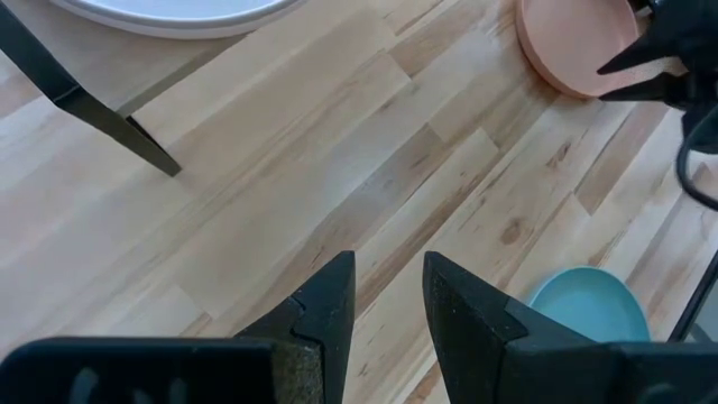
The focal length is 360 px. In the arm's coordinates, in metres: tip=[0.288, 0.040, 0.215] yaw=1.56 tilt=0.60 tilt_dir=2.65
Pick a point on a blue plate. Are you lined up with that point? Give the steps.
Blue plate: pixel (581, 297)
Spot straight below the gripper: (295, 270)
Error right in the image ≈ 0.328 m
Error up in the image ≈ -0.031 m
Image right, in the arm's axes = (cos(yaw), sin(yaw)) = (cos(1.56), sin(1.56)) = (0.011, 1.000)
Image up, in the arm's axes = (-sin(yaw), cos(yaw)) = (-1.000, 0.011)
Move = error right × image right + error up × image up = 0.328 × (0.011, 1.000) + (-0.031) × (-1.000, 0.011) = (0.035, 0.328) m
New position = tip + move = (0.288, 0.040) + (0.035, 0.328) = (0.323, 0.368) m
Distance to move = √(0.035² + 0.328²) = 0.330 m
Lined up (within 0.02 m)? 0.330 ≥ 0.02, so no
